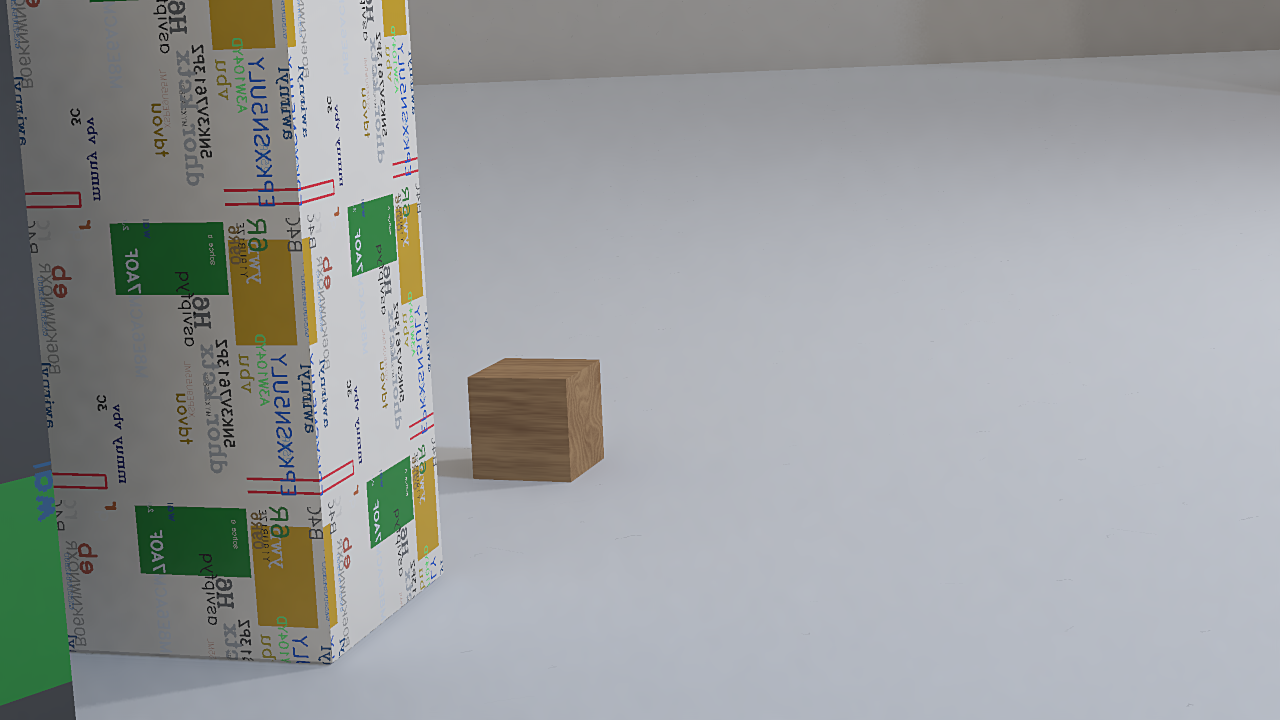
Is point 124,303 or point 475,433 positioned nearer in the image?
point 124,303

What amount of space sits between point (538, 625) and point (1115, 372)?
0.32m

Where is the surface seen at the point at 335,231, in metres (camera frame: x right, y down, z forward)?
(-0.065, -0.027, 0.446)

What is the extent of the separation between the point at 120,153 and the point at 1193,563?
263 millimetres

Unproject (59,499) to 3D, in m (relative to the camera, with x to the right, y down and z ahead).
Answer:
(-0.127, 0.031, 0.457)

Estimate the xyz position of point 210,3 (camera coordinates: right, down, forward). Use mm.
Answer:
(-87, -73, 425)

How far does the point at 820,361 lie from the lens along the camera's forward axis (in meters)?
0.77

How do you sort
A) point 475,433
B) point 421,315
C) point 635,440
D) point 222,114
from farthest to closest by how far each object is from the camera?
point 635,440 → point 475,433 → point 421,315 → point 222,114

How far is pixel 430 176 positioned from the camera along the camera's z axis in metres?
1.56

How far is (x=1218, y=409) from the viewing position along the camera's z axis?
657 millimetres

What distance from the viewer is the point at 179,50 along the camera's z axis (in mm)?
429

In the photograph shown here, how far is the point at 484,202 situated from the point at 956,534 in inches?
34.05

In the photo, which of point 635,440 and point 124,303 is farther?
point 635,440

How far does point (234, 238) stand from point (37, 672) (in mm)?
97

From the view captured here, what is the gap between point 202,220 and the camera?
1.427 feet

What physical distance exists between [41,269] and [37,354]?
6.1 centimetres

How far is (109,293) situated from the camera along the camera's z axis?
0.44 meters

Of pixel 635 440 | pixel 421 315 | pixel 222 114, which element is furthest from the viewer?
pixel 635 440

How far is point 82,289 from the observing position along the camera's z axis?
0.45 metres

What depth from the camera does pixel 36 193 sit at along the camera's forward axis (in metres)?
0.44

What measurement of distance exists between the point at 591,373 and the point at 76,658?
0.657ft

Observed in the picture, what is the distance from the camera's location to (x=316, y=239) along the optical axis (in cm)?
43.7

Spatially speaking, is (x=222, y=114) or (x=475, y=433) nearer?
(x=222, y=114)
